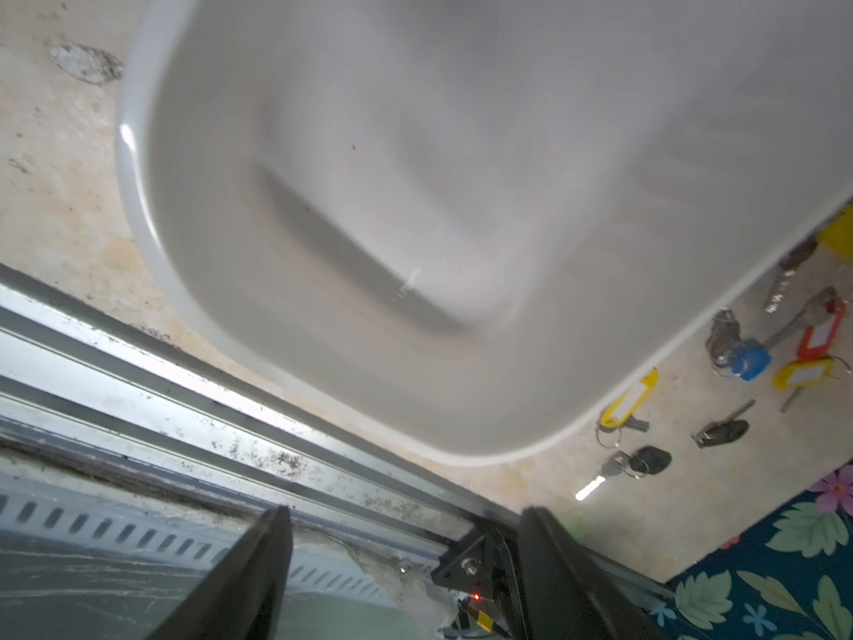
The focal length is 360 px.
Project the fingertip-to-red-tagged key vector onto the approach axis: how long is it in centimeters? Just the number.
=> 17.6
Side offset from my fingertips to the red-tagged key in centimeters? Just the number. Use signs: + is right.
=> 30.7
